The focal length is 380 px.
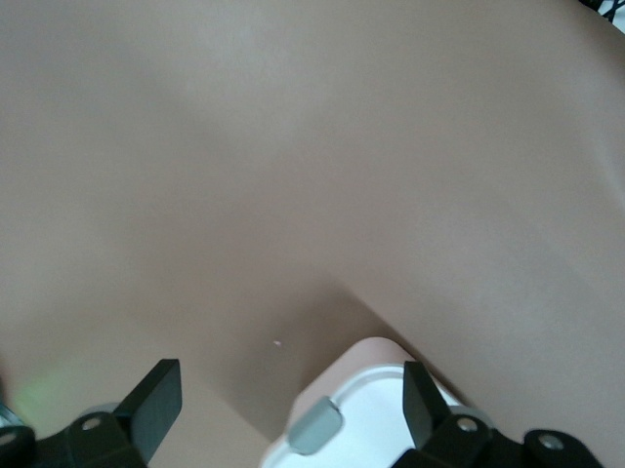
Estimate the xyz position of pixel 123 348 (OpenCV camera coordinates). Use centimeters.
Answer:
(-28.6, 16.4, 55.9)

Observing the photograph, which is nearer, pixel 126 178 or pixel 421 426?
pixel 421 426

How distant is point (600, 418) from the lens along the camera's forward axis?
54.2 centimetres

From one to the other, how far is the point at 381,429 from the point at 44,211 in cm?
52.8

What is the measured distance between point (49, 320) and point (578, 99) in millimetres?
790

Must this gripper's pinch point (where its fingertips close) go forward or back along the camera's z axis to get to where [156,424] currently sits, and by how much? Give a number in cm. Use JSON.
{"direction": "back", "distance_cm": 3.5}

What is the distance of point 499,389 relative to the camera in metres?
0.542

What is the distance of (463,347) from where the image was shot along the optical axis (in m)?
0.533

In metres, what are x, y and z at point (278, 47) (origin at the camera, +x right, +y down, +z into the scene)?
(-0.047, -0.243, 0.478)

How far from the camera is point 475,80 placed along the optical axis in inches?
18.65

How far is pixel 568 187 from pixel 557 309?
0.167 metres

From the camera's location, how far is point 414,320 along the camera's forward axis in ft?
1.739

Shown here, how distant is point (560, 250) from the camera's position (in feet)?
1.654

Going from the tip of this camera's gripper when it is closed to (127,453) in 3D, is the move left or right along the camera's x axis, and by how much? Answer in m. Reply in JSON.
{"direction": "left", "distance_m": 0.033}

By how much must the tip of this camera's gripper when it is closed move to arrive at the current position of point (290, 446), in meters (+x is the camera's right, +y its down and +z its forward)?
(-0.016, 0.155, 0.228)

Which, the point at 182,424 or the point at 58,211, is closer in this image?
the point at 58,211

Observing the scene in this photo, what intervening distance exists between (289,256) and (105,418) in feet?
1.369

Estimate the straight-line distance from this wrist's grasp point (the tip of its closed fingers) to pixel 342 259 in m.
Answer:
0.361

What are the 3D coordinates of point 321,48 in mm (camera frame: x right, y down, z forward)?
(8, -240, 476)

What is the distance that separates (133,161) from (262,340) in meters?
0.307

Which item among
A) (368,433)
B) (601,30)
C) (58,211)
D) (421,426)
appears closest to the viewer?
(421,426)

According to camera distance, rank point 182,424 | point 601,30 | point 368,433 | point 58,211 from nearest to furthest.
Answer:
point 368,433
point 601,30
point 58,211
point 182,424

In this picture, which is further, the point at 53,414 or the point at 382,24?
the point at 53,414

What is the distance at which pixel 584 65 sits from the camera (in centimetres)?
46.5

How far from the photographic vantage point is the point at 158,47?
0.485 metres

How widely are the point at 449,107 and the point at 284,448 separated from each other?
0.448 meters

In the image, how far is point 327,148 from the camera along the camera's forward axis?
0.497 m
